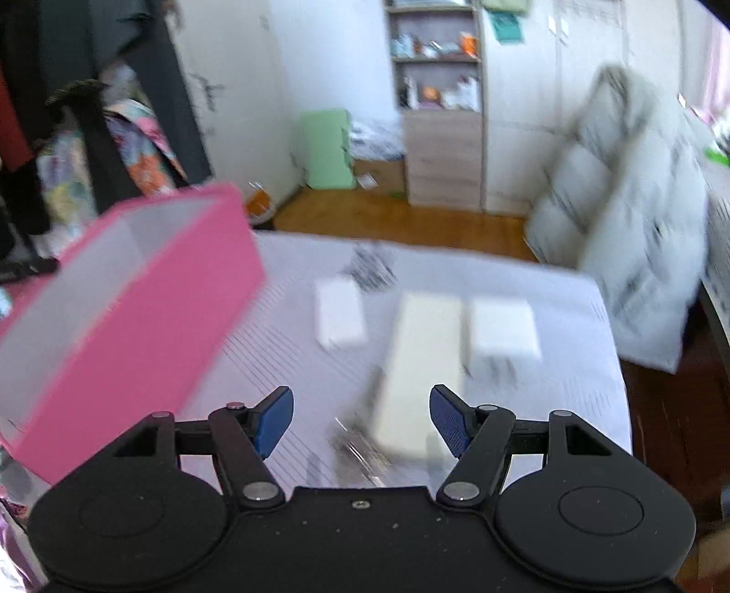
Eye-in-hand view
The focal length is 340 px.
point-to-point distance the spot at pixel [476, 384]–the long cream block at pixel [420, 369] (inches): 2
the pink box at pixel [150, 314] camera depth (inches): 8
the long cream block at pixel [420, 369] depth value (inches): 9
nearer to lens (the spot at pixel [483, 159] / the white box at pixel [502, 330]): white box at pixel [502, 330]
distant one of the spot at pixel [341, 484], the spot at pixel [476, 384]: spot at pixel [476, 384]
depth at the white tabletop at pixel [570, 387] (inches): 9
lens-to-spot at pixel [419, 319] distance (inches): 10
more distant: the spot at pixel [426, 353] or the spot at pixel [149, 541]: spot at pixel [426, 353]
